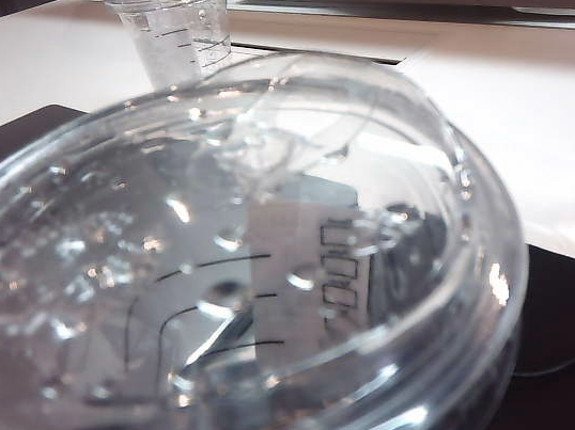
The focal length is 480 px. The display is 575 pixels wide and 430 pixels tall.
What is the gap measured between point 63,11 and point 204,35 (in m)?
0.711

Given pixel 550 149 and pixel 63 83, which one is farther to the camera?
pixel 63 83

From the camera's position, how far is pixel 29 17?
915 millimetres

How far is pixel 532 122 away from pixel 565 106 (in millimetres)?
35

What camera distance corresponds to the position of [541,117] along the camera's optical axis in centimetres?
34.1

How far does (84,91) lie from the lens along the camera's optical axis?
52.2 cm

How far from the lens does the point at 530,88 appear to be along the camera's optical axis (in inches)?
14.99

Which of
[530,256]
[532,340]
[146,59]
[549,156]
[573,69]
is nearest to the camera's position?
[532,340]

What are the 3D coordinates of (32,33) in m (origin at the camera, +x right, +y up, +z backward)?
(-0.412, 0.293, -0.794)

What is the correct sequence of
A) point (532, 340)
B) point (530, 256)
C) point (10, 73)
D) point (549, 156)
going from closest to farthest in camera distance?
point (532, 340) < point (530, 256) < point (549, 156) < point (10, 73)

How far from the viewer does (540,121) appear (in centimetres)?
33.8

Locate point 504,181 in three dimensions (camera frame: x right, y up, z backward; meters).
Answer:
(0.127, 0.019, -0.285)

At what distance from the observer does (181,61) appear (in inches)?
14.14

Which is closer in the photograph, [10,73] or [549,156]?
[549,156]

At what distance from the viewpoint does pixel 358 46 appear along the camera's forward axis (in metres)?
0.520

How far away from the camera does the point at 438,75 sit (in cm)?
42.8

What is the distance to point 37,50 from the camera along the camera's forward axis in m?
0.693

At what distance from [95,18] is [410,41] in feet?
1.857

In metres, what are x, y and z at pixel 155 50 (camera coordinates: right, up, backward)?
(-0.095, 0.118, -0.353)

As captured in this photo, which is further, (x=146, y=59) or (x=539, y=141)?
(x=146, y=59)

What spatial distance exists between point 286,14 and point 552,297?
0.573 m

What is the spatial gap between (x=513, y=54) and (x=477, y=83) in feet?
0.236

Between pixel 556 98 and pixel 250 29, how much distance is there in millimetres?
400
